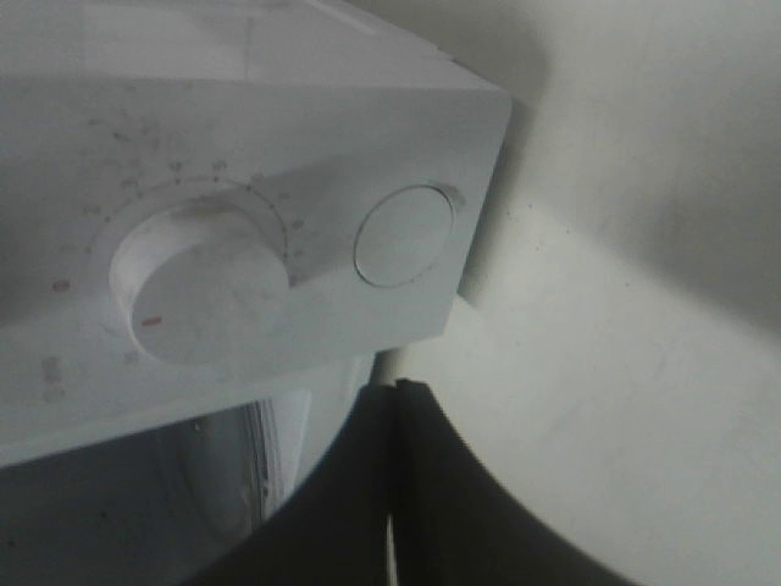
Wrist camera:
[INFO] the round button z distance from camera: 18.2 centimetres
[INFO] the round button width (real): 3.5 centimetres
